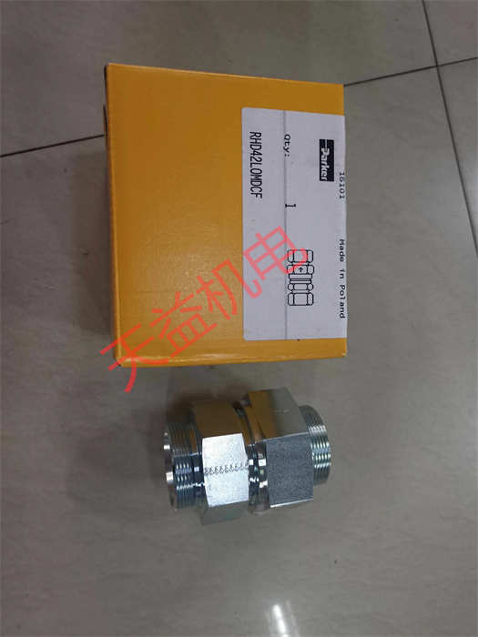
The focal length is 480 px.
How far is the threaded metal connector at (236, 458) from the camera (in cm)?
30.7
